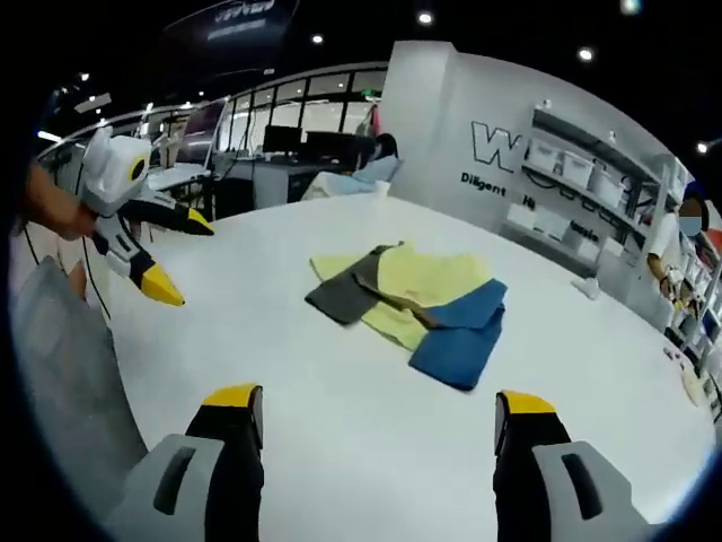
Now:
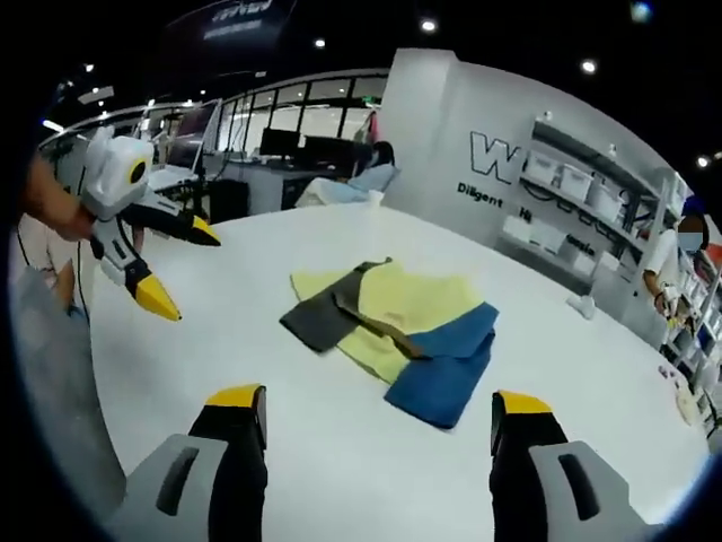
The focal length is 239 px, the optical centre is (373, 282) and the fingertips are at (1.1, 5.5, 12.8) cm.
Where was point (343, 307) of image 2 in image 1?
[364, 285]
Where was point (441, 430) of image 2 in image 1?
[461, 392]
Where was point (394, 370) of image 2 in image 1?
[416, 338]
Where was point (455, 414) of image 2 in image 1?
[472, 379]
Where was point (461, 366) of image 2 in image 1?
[476, 336]
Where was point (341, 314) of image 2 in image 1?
[362, 291]
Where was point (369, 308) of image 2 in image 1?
[387, 286]
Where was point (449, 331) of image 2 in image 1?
[462, 304]
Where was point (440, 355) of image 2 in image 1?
[455, 326]
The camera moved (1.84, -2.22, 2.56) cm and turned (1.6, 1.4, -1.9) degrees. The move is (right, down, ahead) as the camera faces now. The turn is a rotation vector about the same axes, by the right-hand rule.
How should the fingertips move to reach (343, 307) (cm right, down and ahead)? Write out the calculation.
Match in image 1: (364, 285)
Lens distortion: small
Without the rotation = (364, 285) rotated by (-1.6, -1.4, 1.9) degrees = (358, 291)
Parallax in y = 291 − 307 = -16 px
Pixels from centre = 291 − 282 = 9 px
Depth = (focal length × move down − pixels from centre × move ahead) / parallax = (239 × (-2.22) − 9 × 2.56) / (-16) = (-530.58 − 23.04) / (-16) = -553.62 / (-16) = 34.6 cm
Right of the camera = (x − centre x) × depth / focal length = (343 − 373) × 34.6 / 239 = -4.3 cm
Down from the camera = (y − centre y) × depth / focal length = (307 − 282) × 34.6 / 239 = 3.6 cm
From the fingertips = (right, down, depth) − fingertips = (-4.3, 3.6, 34.6) − (1.1, 5.5, 12.8) = (-5.4, -1.9, 21.8) cm
Is that point where the fingertips would close? no
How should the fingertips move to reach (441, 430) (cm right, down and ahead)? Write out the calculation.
Match in image 1: (461, 392)
Lens distortion: too large to triangulate
Depth ≈ 21.6 cm
Right of the camera ≈ 7.3 cm
Down from the camera ≈ 16.1 cm
From the fingertips = (right, down, depth) − fingertips = (7.3, 16.1, 21.6) − (1.1, 5.5, 12.8) = (6.2, 10.6, 8.8) cm
Is that point where the fingertips would close? no
